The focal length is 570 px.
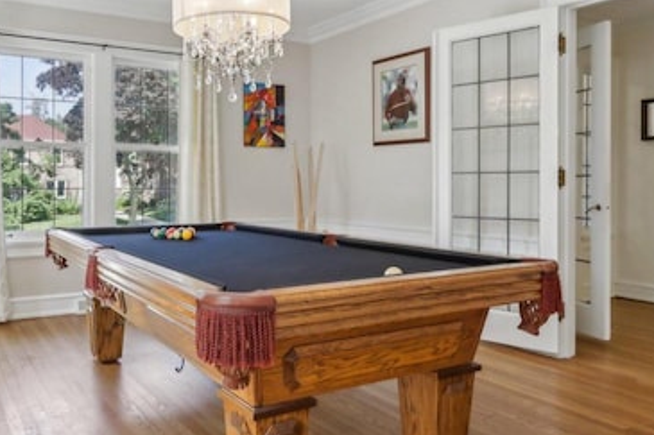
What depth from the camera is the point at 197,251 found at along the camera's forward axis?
2.60 m

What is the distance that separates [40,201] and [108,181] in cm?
58

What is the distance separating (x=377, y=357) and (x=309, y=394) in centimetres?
27

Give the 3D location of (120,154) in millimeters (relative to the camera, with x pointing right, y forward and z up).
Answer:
(-1796, 4754, 546)

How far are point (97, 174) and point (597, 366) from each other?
3797 mm

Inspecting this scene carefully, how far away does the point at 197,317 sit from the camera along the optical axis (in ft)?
4.98

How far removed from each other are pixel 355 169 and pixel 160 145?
5.95 ft

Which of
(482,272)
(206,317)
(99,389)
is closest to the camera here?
(206,317)

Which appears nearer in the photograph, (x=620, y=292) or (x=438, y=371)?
(x=438, y=371)

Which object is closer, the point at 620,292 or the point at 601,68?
the point at 601,68

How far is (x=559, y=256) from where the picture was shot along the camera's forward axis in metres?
3.84

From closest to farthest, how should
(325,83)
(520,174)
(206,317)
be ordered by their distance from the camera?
(206,317) < (520,174) < (325,83)

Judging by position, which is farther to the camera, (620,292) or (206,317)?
(620,292)

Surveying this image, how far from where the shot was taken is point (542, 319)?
220 cm

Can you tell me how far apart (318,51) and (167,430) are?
4.25 meters

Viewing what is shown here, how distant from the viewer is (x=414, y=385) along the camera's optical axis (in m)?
2.26

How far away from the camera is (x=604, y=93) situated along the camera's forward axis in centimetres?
428

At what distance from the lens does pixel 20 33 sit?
13.5 feet

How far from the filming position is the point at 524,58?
3944mm

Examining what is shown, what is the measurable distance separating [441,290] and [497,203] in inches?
96.2

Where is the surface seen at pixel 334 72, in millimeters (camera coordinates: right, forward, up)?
(50, 5562, 1408)

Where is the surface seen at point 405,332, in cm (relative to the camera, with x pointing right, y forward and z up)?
(25, 200, -38)

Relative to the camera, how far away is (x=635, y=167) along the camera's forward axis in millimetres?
5834
